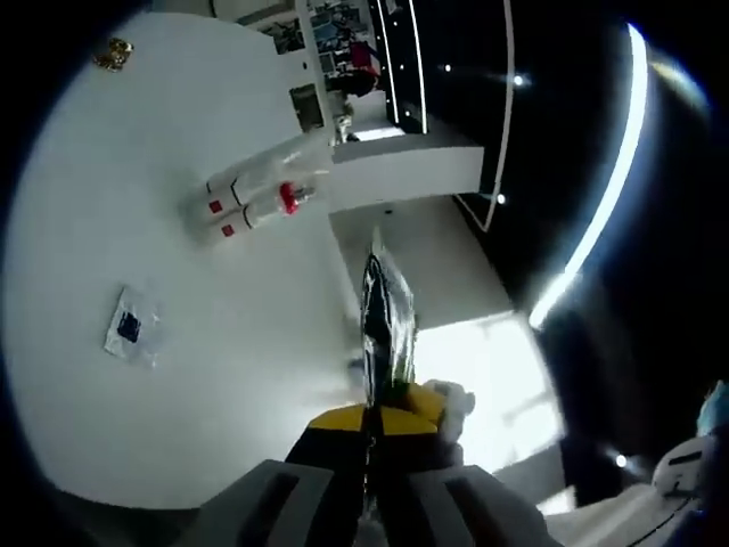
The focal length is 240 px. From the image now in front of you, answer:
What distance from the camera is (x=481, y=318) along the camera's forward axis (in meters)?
2.653

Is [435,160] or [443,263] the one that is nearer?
[435,160]

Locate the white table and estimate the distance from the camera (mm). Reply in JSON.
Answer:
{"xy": [205, 365], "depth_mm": 222}

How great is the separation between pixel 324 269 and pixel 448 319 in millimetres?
2077

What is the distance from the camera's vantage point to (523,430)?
6.319 ft

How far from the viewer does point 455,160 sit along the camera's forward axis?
2462 mm

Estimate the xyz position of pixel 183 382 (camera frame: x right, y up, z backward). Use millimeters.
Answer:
(-197, -87, -179)

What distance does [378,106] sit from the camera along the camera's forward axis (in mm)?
4743

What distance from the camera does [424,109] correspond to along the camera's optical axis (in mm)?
3642

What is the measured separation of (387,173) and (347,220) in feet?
3.878

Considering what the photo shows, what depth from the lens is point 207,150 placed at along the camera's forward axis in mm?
245

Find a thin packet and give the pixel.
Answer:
[382,325]

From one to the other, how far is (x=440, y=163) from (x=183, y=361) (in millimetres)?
3031

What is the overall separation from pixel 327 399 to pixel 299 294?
308mm

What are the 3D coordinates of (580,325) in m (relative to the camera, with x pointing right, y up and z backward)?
(2.235, -0.297, -1.908)

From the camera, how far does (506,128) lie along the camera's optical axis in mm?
1822

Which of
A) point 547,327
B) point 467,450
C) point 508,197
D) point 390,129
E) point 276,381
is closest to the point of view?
point 276,381

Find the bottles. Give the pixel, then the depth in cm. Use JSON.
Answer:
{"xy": [253, 199], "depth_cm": 22.6}

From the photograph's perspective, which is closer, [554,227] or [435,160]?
[554,227]

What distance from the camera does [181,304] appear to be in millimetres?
201
